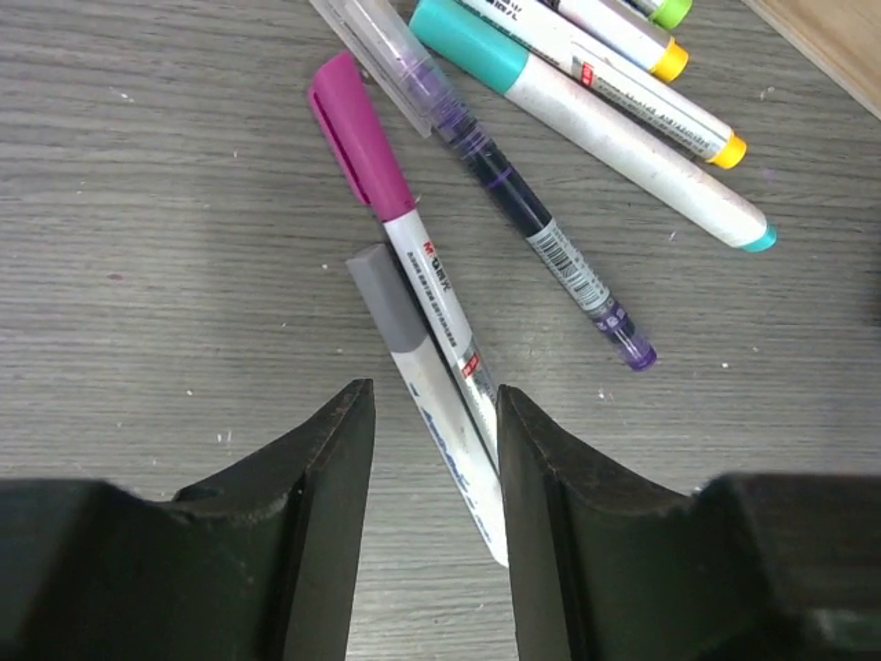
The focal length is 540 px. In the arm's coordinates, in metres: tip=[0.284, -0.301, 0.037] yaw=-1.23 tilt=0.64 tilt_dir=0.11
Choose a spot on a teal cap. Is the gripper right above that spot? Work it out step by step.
Teal cap: at (445, 26)
Where the gripper would land: (427, 380)
Error right in the picture ≈ 0.003 m
Error up in the picture ≈ 0.093 m
Picture right, in the arm's axes = (cos(yaw), sin(yaw)) = (cos(-1.23), sin(-1.23)) = (0.334, -0.942)
Picture up, in the arm's axes = (-sin(yaw), cos(yaw)) = (0.942, 0.334)
Move = error right × picture right + error up × picture up = 0.003 × (0.334, -0.942) + 0.093 × (0.942, 0.334) = (0.089, 0.028) m
Target = tip + move = (0.284, -0.301) + (0.089, 0.028) = (0.373, -0.273) m
Length of the move = √(0.089² + 0.028²) = 0.093 m
Lined up (within 0.02 m)? 0.093 ≥ 0.02, so no
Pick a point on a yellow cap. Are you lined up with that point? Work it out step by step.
Yellow cap: at (668, 68)
Where the gripper would land: (427, 380)
Error right in the picture ≈ 0.064 m
Error up in the picture ≈ 0.087 m
Picture right, in the arm's axes = (cos(yaw), sin(yaw)) = (cos(-1.23), sin(-1.23)) = (0.334, -0.942)
Picture up, in the arm's axes = (-sin(yaw), cos(yaw)) = (0.942, 0.334)
Move = error right × picture right + error up × picture up = 0.064 × (0.334, -0.942) + 0.087 × (0.942, 0.334) = (0.103, -0.031) m
Target = tip + move = (0.284, -0.301) + (0.103, -0.031) = (0.387, -0.332) m
Length of the move = √(0.103² + (-0.031)²) = 0.108 m
Lined up (within 0.02 m)? 0.108 ≥ 0.02, so no
